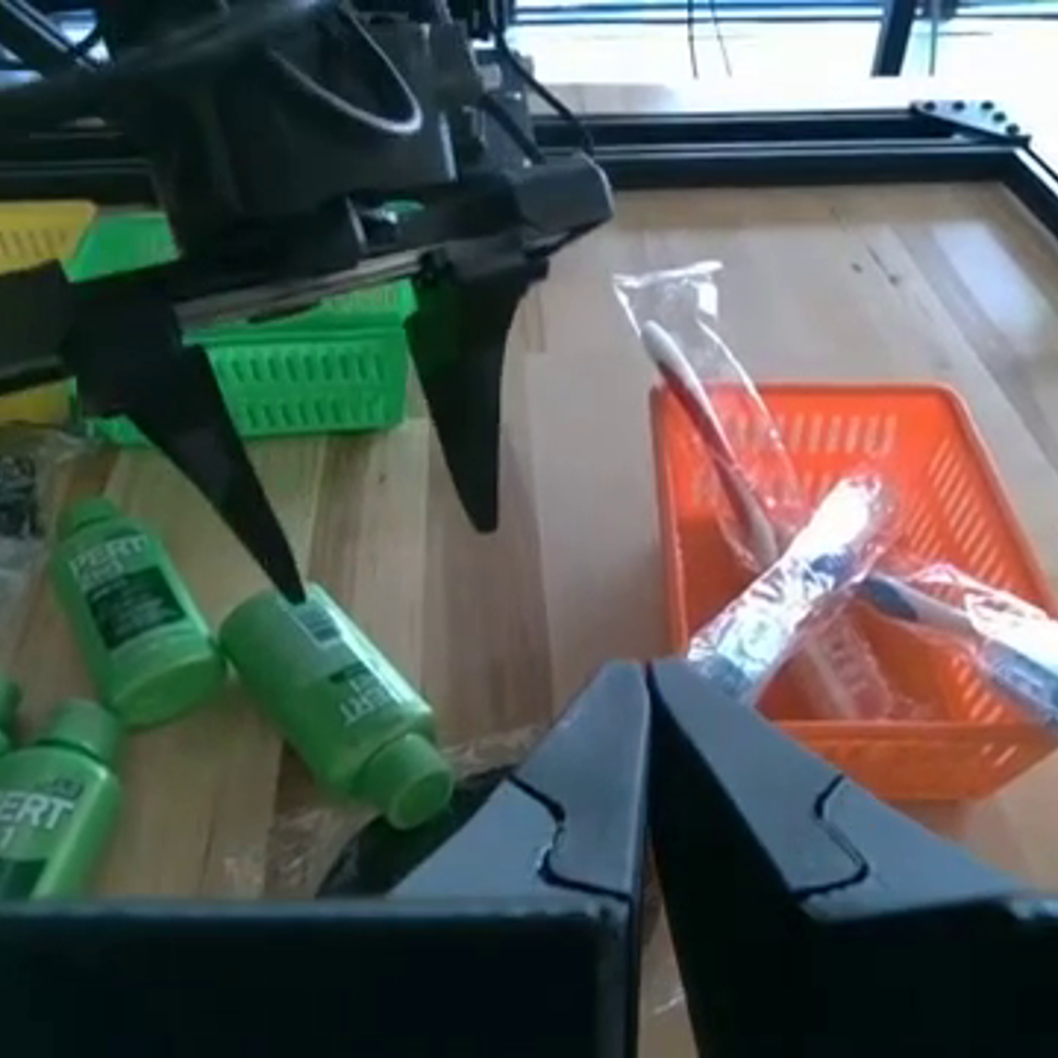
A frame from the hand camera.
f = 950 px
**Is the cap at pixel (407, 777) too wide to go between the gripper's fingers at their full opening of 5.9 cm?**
Nope

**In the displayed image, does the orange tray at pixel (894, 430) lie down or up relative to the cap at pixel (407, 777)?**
Up

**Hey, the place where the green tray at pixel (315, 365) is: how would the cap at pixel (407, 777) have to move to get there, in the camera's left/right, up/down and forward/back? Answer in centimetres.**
5.5 cm left, 13.4 cm up, 11.4 cm forward

